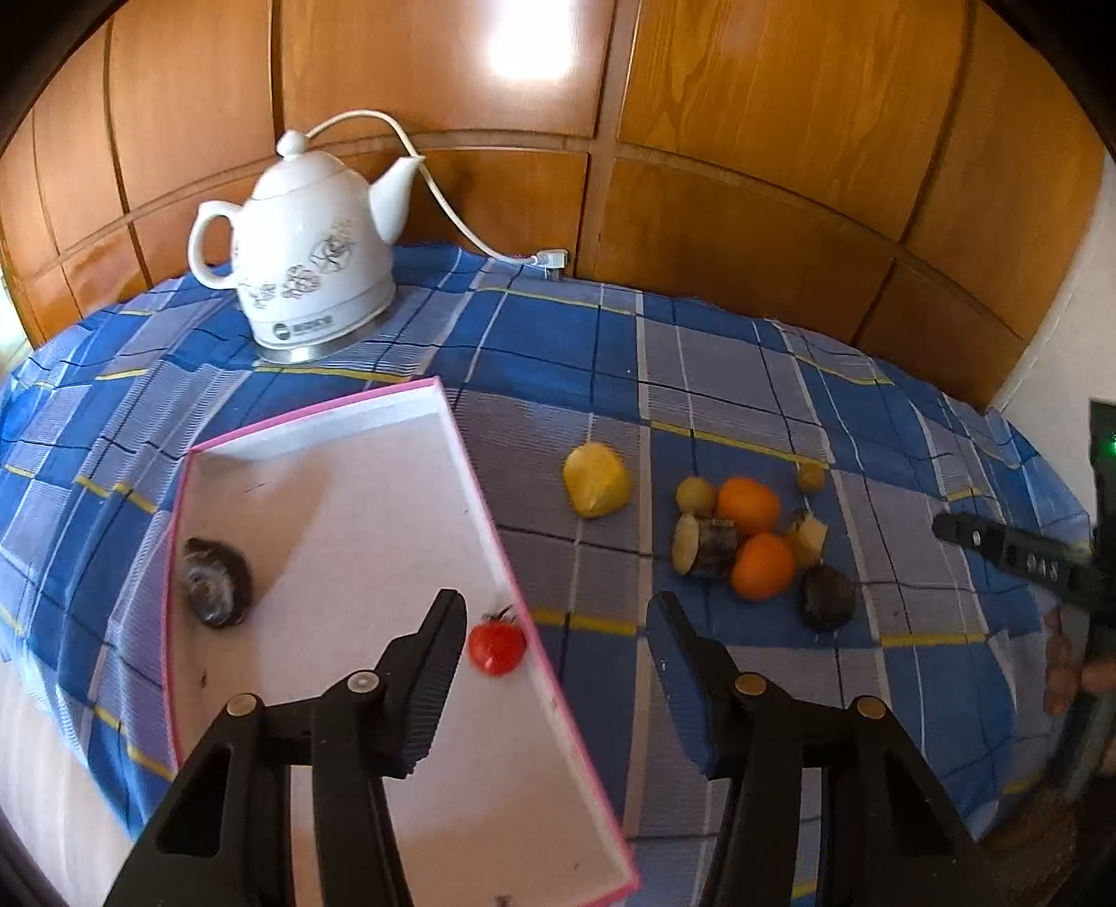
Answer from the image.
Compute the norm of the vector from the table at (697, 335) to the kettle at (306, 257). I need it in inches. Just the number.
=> 14.4
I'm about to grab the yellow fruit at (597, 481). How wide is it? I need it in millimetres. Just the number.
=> 39
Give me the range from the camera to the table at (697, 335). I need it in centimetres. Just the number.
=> 39.7
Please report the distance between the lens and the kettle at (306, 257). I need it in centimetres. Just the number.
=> 25.5
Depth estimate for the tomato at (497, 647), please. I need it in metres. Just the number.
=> 0.176
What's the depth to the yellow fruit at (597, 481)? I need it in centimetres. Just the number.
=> 24.4
